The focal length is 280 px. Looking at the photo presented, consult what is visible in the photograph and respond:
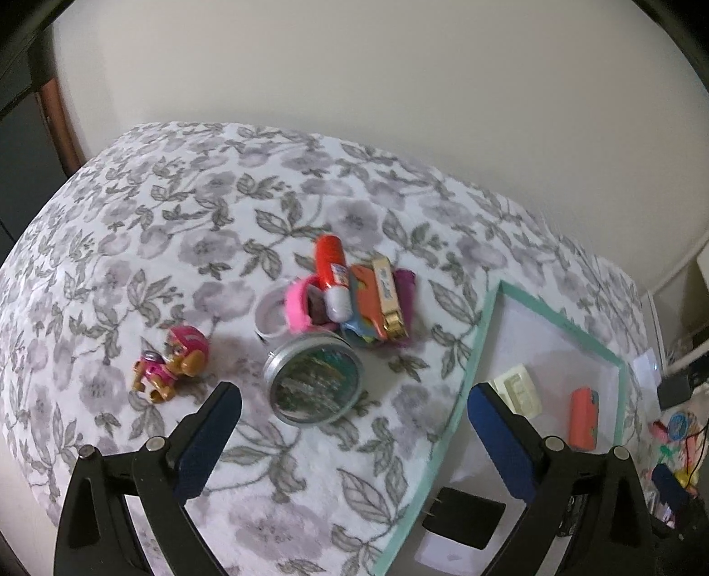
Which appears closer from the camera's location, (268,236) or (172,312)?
(172,312)

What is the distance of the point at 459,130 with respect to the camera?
0.352m

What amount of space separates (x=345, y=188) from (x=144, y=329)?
28.2 centimetres

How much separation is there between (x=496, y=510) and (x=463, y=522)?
27 mm

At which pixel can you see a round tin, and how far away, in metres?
(313, 384), 0.168 metres

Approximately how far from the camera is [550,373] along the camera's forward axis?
8.94 inches

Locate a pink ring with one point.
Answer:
(298, 303)

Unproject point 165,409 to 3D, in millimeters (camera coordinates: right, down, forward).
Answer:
(-156, 98, 175)

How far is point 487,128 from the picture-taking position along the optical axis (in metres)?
0.332

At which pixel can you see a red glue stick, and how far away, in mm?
(329, 276), 209 mm

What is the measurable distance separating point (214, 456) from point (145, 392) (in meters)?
0.171

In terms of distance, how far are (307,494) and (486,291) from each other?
25.7 cm

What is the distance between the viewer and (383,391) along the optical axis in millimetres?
210

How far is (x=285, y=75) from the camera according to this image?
1.205 feet

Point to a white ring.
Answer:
[272, 313]

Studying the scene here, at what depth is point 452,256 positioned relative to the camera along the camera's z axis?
11.63 inches

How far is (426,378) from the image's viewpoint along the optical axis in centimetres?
21.9

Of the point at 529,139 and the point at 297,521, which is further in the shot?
the point at 529,139

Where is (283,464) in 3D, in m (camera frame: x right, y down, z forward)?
(-0.052, 0.128, 0.169)

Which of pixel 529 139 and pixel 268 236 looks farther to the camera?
pixel 529 139

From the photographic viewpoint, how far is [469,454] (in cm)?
18.2

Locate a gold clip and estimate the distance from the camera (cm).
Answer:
[388,295], 22.9 cm
